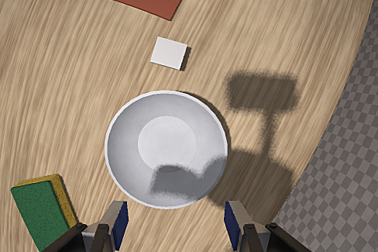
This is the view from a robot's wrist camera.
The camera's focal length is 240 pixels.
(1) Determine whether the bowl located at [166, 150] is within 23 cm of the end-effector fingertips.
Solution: yes
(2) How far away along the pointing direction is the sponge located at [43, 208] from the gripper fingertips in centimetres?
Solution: 9.1 cm
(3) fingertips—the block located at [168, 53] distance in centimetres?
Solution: 15.5 cm
